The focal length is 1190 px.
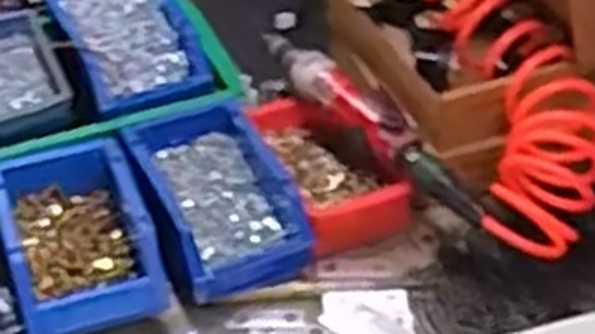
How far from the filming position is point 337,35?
1.071m

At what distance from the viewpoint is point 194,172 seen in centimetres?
97.3

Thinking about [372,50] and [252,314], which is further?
[372,50]

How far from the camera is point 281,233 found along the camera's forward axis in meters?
0.938

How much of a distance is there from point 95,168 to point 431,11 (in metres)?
0.327

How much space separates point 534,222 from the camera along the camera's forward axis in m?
0.901

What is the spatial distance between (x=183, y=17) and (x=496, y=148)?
0.296 metres

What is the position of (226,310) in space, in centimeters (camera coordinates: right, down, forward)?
(-5.4, 11.0, 91.0)

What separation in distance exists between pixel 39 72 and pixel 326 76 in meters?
0.252

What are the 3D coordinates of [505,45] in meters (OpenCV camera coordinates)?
(0.171, -0.101, 0.980)

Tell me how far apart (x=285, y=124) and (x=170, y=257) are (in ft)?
0.538

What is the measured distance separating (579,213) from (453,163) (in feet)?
0.370

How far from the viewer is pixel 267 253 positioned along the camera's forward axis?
0.906m

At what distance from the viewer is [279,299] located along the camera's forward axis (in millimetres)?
916

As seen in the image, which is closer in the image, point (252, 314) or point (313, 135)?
point (252, 314)

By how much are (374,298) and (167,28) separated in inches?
11.82

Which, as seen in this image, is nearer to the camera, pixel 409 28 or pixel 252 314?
pixel 252 314

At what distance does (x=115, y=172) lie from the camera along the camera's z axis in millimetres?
947

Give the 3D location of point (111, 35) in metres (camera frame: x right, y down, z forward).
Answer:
(-0.160, -0.113, 1.025)

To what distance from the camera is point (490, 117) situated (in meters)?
0.957

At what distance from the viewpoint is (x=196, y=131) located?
99.3 centimetres
